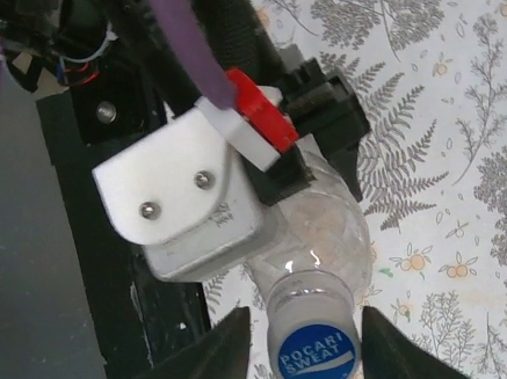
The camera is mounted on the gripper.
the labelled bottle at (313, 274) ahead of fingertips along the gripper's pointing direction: 18 mm
